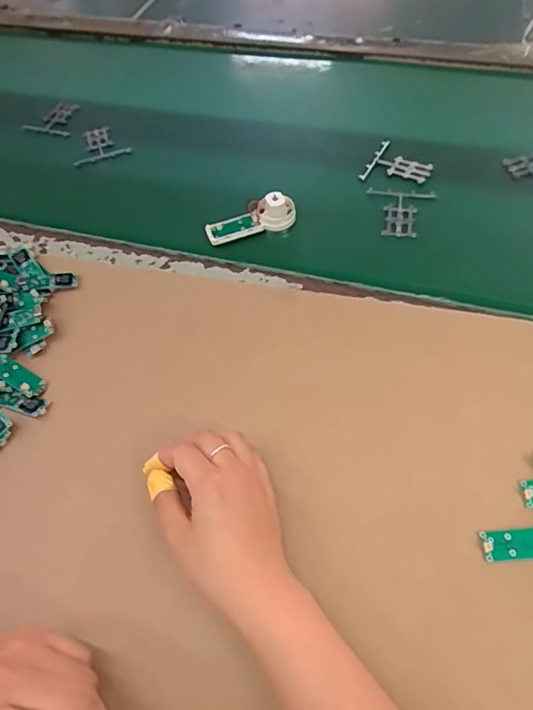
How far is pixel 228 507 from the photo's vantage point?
28.5 centimetres

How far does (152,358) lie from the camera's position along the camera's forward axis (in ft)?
1.364

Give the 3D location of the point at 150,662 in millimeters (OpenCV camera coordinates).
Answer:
(-72, 191, 295)

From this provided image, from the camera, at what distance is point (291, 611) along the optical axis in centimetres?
26.4

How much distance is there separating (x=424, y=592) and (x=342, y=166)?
0.433 metres

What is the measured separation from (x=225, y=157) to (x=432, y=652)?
53.0cm

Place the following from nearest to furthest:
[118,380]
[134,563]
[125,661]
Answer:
1. [125,661]
2. [134,563]
3. [118,380]

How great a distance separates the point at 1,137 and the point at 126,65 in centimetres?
23.1

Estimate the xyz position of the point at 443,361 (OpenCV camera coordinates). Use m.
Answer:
(0.145, 0.006, 0.390)

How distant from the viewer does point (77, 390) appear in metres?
0.409

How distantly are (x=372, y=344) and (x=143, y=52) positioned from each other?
582 mm

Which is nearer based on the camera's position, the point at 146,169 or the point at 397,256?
the point at 397,256

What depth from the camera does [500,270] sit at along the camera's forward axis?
1.503 ft

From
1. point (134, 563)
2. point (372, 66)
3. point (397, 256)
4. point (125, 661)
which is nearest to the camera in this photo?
point (125, 661)

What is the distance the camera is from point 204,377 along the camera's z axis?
1.329ft

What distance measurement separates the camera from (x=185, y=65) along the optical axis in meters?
0.691

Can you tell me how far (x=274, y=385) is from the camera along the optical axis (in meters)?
0.387

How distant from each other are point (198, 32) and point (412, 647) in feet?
2.557

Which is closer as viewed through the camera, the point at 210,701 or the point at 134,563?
the point at 210,701

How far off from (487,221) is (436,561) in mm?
339

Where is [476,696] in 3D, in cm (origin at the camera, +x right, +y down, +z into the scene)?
(12.4, 20.2, 28.2)

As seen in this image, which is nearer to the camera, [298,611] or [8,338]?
[298,611]

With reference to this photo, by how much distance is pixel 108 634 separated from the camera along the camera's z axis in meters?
0.304
